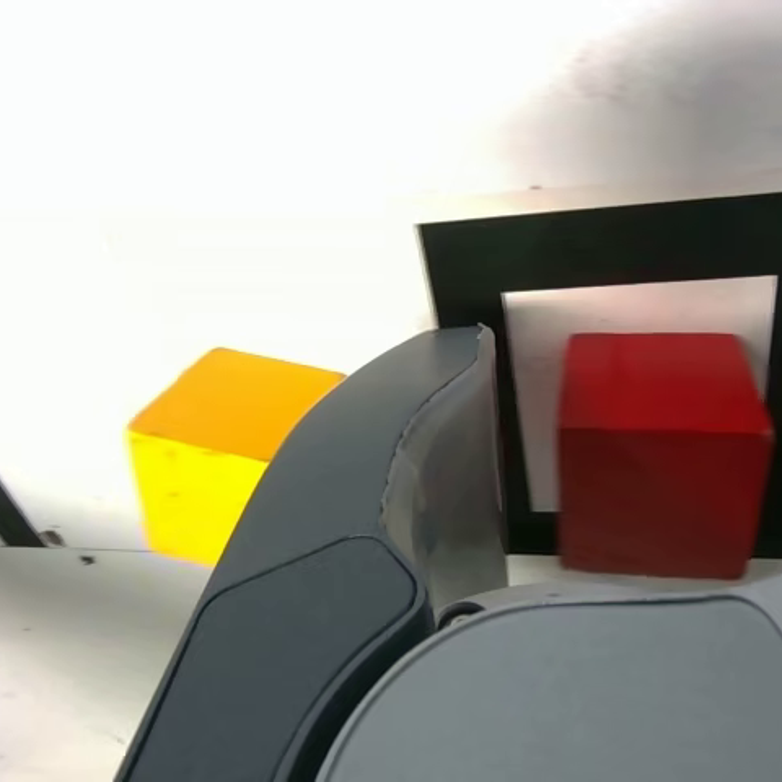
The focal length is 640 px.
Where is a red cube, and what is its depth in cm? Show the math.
Position in the image: (662, 450)
Edges: (557, 455), (770, 457)
Size in pixels = sqrt((770 - 557)**2 + (457 - 455)**2) = 213 px
True size ~ 4.0 cm
Depth = focal length * true size / size in pixels = 640 * 4.0 / 213 = 12.0 cm
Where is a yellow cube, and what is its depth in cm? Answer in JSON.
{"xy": [214, 439], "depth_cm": 14.7}
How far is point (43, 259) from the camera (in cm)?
16.9
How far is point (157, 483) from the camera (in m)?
0.152
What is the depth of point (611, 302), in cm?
14.9
